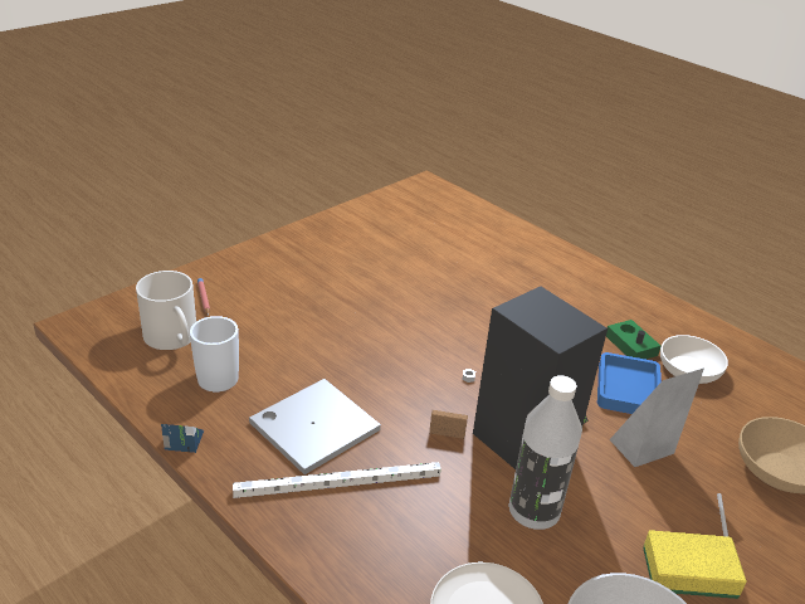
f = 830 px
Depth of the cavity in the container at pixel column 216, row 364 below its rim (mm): 84
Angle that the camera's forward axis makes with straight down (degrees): 55
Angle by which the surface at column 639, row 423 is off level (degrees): 90
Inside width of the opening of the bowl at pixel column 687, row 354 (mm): 99
